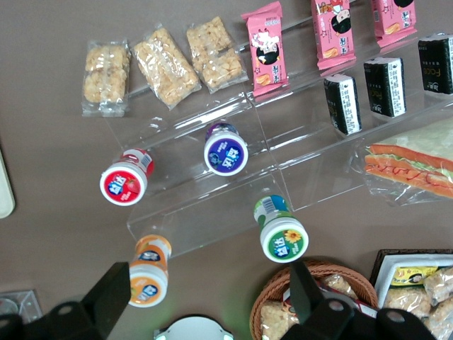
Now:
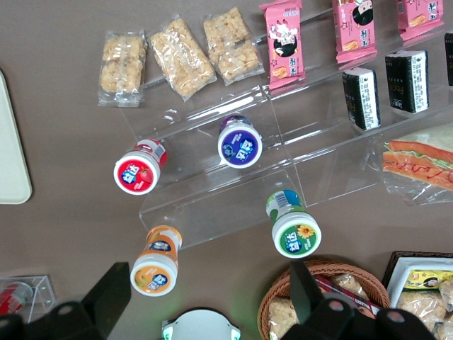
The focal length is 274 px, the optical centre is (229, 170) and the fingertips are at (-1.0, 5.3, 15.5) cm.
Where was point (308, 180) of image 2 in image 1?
[295, 185]
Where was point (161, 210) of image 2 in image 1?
[149, 220]
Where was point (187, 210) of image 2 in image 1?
[175, 218]
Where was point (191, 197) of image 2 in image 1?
[179, 206]
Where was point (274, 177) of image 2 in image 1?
[261, 182]
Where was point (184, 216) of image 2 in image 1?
[173, 224]
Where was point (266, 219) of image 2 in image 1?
[254, 225]
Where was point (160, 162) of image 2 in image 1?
[147, 172]
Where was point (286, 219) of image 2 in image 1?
[274, 225]
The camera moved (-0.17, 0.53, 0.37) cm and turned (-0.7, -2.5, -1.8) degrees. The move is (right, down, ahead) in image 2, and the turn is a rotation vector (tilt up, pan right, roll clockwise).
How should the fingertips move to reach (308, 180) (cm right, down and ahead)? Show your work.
Same point in image 1: (295, 185)
Lens distortion: small
With the camera's turn undone = (295, 185) rotated by (0.7, 2.5, 1.8) degrees = (307, 184)
Shift in y = 184 - 180 = 4 px, too small to triangulate
Depth by eye: about 38.3 cm
Right of the camera = (x - centre x) * depth / focal length = (308 - 229) * 38.3 / 274 = 11.0 cm
Down from the camera = (y - centre y) * depth / focal length = (180 - 170) * 38.3 / 274 = 1.4 cm
Offset = (right, down, depth) - fingertips = (11.0, 1.4, 38.3) - (-1.0, 5.3, 15.5) = (12.0, -3.9, 22.8) cm
Between the fingers? no
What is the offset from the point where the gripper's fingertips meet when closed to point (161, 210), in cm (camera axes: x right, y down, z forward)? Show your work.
Same point in image 1: (149, 220)
Lens distortion: small
With the camera's turn undone = (149, 220) rotated by (0.7, 2.5, 1.8) degrees = (161, 214)
Shift in y = 214 - 210 = 4 px, too small to triangulate
Depth by eye: about 39.2 cm
Right of the camera: about -9.9 cm
Down from the camera: about 5.8 cm
Offset = (right, down, depth) - fingertips = (-9.9, 5.8, 39.2) - (-1.0, 5.3, 15.5) = (-8.9, 0.5, 23.7) cm
Between the fingers? no
